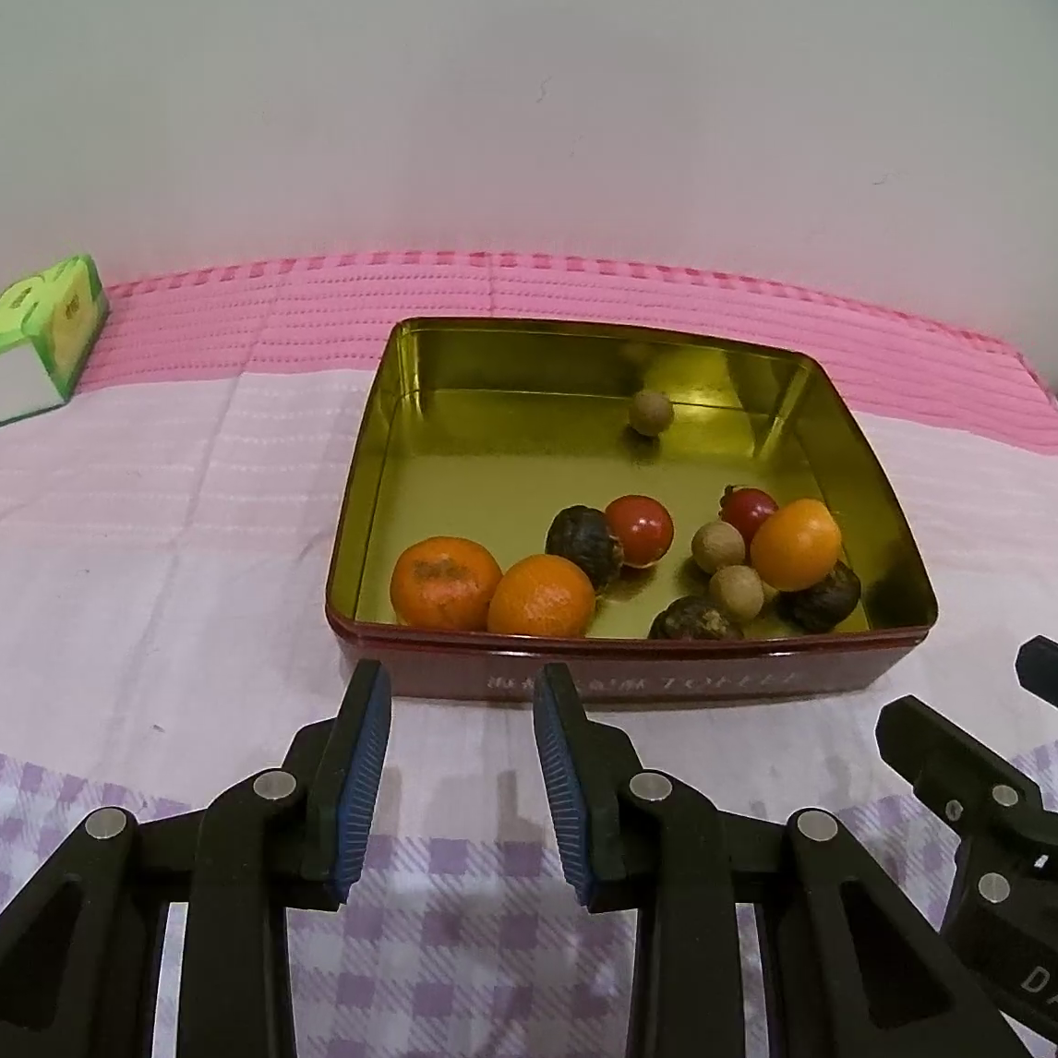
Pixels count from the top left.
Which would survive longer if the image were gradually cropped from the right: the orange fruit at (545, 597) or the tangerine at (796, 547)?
the orange fruit
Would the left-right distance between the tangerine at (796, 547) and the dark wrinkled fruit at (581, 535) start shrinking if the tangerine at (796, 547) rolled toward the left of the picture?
yes
